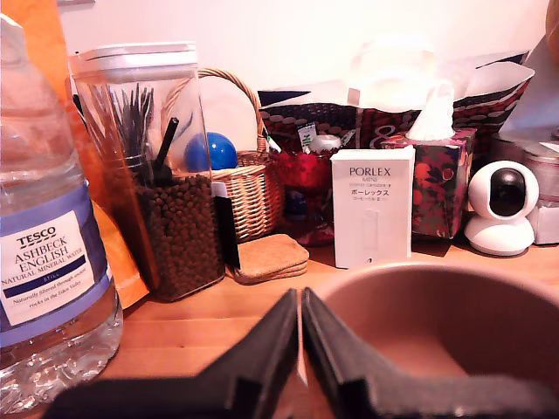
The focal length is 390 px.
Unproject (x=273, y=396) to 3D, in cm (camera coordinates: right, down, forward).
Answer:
(-0.2, 4.0, 8.3)

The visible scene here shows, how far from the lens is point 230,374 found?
0.080 m

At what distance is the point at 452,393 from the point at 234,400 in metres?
0.029

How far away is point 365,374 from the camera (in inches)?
3.08

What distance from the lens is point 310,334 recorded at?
10.2cm

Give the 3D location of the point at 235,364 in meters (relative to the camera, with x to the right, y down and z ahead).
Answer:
(-0.010, 0.033, 0.084)

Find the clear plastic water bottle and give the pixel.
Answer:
[48, 253]

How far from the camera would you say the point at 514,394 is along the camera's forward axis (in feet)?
0.174

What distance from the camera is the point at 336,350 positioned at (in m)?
0.089

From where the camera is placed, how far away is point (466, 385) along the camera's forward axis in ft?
0.181

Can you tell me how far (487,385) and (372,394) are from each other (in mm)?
16

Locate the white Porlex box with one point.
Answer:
(374, 205)

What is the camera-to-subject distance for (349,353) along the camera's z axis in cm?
8.7

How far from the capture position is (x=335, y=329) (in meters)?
0.099
